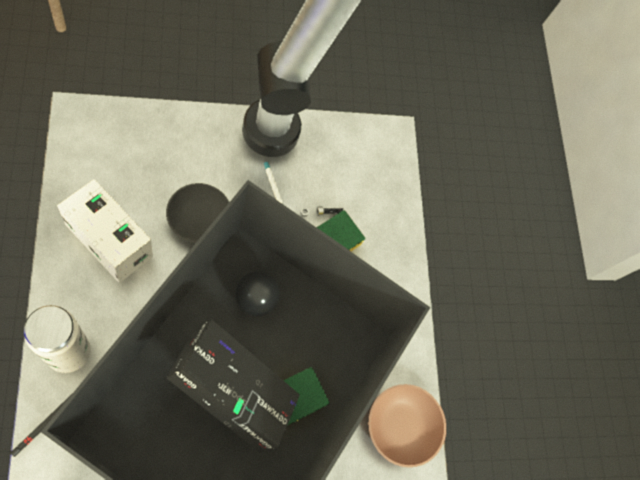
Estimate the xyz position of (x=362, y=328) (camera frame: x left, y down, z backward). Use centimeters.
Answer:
(-6.6, 13.7, -105.1)

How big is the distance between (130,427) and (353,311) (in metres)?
0.368

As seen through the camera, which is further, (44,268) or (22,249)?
(22,249)

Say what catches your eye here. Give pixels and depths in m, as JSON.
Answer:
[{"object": "bowl", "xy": [194, 210], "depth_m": 1.064}]

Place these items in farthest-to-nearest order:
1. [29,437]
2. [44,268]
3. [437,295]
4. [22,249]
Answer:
[437,295] > [22,249] > [44,268] > [29,437]

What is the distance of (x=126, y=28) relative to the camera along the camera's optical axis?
1.969 meters

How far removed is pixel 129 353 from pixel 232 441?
19.3 centimetres

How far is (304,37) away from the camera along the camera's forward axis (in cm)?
87.0

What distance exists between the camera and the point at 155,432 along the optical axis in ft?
3.094

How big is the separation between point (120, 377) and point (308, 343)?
276mm

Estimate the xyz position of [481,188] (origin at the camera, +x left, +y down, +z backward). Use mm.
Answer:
(-479, -153, -2011)

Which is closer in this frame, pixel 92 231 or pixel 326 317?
pixel 92 231

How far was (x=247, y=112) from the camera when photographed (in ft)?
3.632

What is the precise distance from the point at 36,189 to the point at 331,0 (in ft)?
4.003

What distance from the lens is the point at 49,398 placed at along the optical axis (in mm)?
935

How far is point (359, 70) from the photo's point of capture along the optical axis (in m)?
2.073

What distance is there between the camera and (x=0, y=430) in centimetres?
154.8

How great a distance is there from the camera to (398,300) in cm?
93.6
